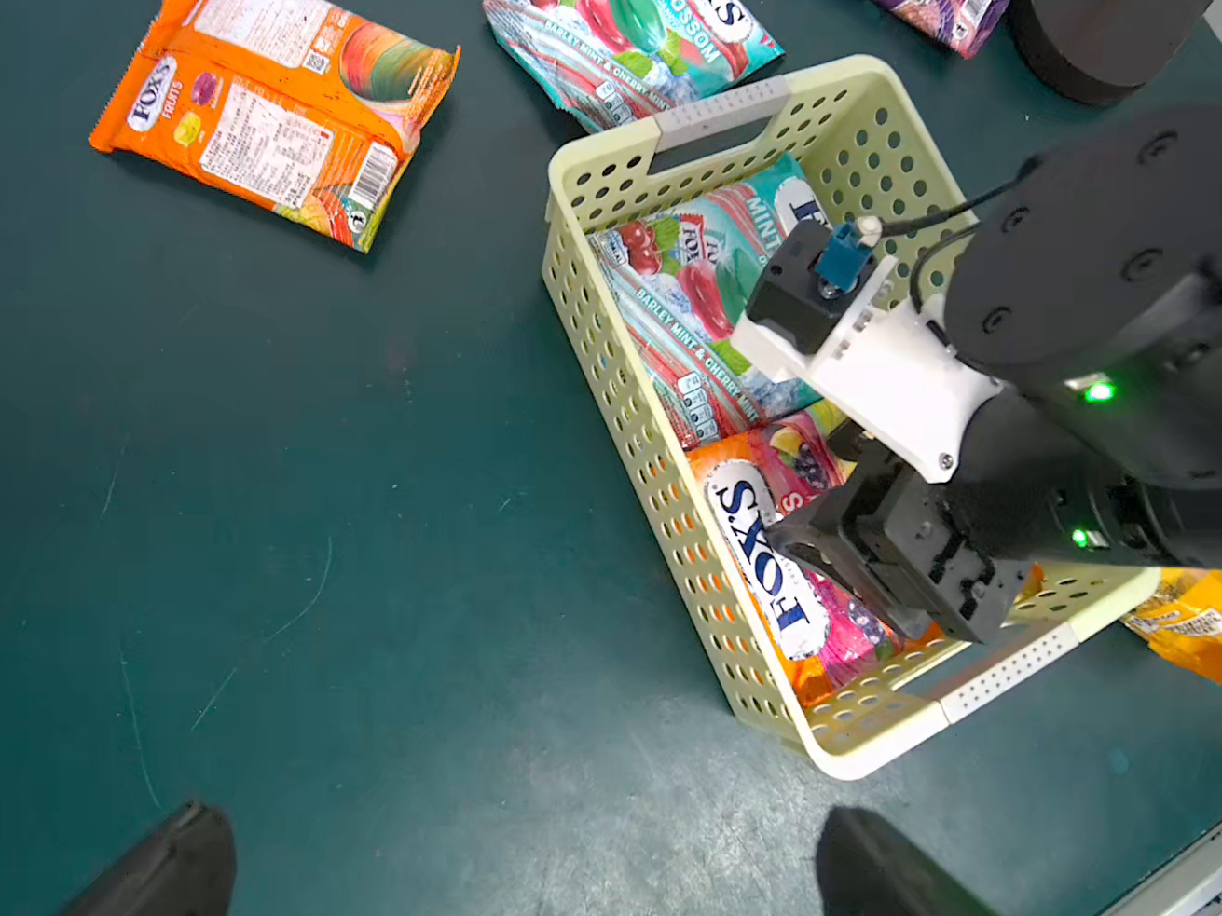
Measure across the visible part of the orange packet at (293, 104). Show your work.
Physical span ≈ 16.3 cm
Endpoints: (142, 42), (411, 154)
Span in pixels = √((411 − 142)² + (154 − 42)²) = 291 px
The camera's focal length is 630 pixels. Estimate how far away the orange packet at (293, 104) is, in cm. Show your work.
Depth = focal length × physical span / span in pixels = 630 × 16.3 / 291 = 35.3 cm
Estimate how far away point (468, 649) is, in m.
0.32
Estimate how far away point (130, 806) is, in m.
0.28
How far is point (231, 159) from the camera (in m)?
0.34
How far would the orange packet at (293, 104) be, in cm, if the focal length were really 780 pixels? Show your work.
Depth = focal length × physical span / span in pixels = 780 × 16.3 / 291 = 43.7 cm
